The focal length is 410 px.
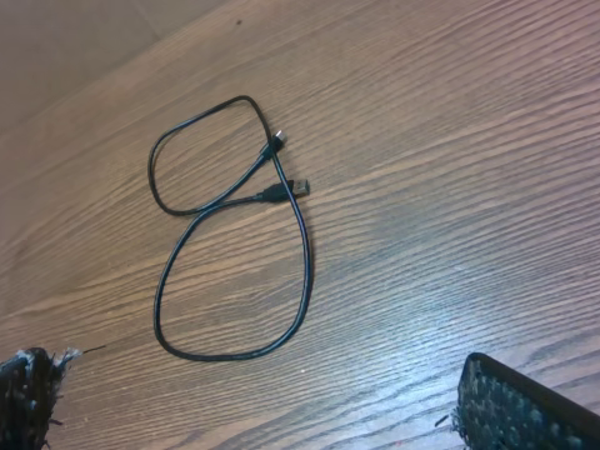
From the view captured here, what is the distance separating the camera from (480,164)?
0.311 m

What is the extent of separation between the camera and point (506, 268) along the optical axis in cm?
27.1

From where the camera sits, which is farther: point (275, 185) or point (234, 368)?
point (275, 185)

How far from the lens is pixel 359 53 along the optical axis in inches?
16.25

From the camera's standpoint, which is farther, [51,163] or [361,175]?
[51,163]

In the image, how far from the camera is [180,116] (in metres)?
0.474

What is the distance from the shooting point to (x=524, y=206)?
0.286m

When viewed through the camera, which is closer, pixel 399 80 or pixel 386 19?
pixel 399 80

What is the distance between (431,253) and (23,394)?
0.856 feet

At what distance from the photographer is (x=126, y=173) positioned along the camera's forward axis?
0.461 meters

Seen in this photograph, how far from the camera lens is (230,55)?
494mm

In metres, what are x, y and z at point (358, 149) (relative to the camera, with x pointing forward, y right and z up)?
(0.357, 0.049, 0.066)

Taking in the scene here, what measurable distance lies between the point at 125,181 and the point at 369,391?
13.74 inches

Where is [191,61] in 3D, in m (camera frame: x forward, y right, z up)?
(0.522, -0.143, 0.215)

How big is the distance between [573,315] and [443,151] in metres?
0.143

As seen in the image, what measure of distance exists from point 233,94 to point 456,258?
304 millimetres

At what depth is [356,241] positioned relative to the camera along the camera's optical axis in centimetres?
31.6
